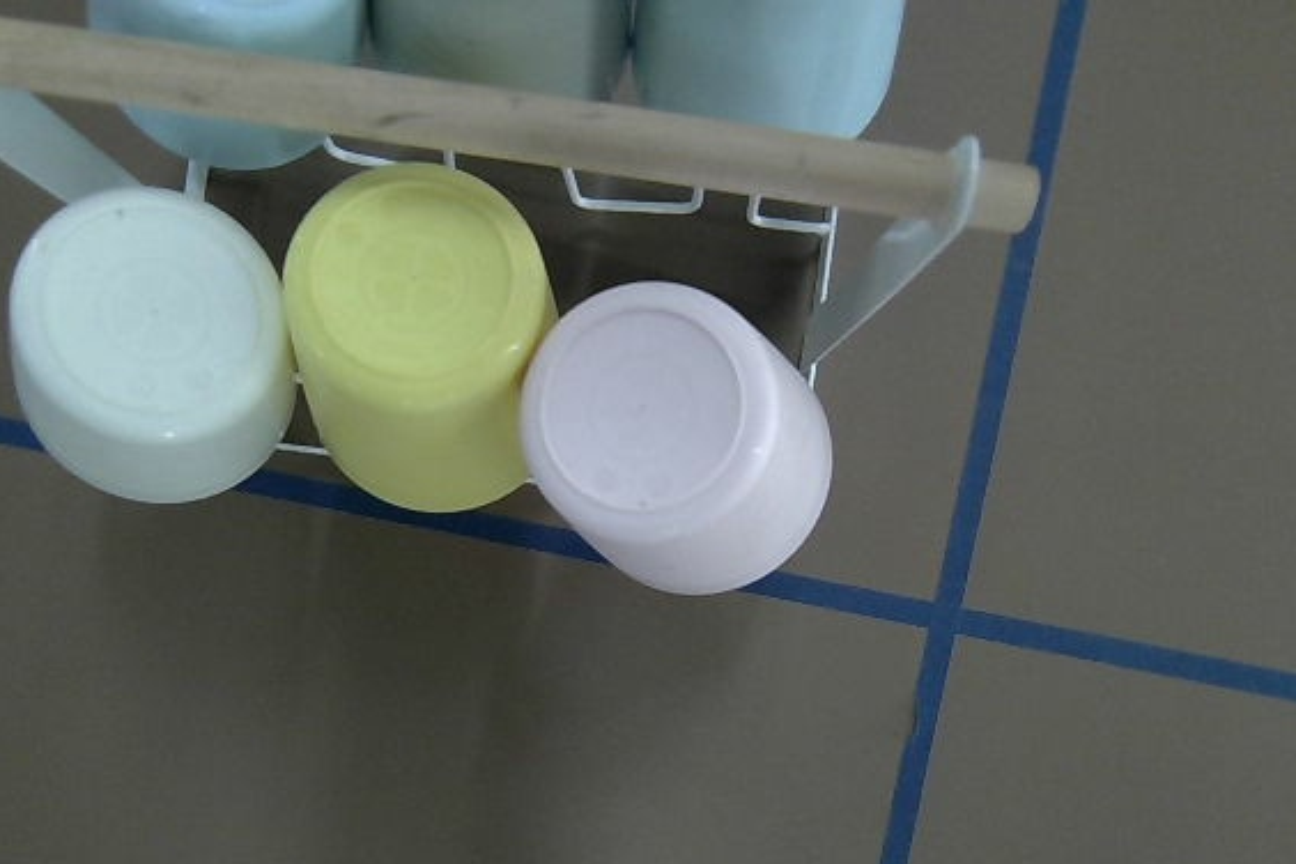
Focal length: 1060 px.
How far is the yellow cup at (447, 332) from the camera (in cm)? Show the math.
True size ≈ 5.7 cm
Endpoints: (302, 369), (554, 306)
Size in pixels = √((554 − 302)² + (369 − 306)²) = 260 px
Distance from the camera = focal length × true size / size in pixels = 1060 × 5.7 / 260 = 23.2 cm
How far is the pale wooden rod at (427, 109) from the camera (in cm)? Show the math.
True size ≈ 1.3 cm
Endpoints: (422, 146), (431, 80)
Size in pixels = √((431 − 422)² + (146 − 80)²) = 67 px
Distance from the camera = focal length × true size / size in pixels = 1060 × 1.3 / 67 = 20.6 cm
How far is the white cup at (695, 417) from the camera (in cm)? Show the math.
True size ≈ 5.8 cm
Endpoints: (580, 534), (771, 342)
Size in pixels = √((771 − 580)² + (534 − 342)²) = 271 px
Distance from the camera = focal length × true size / size in pixels = 1060 × 5.8 / 271 = 22.7 cm
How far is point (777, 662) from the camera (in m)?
0.386
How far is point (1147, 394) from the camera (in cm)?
38.3
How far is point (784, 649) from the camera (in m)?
0.386
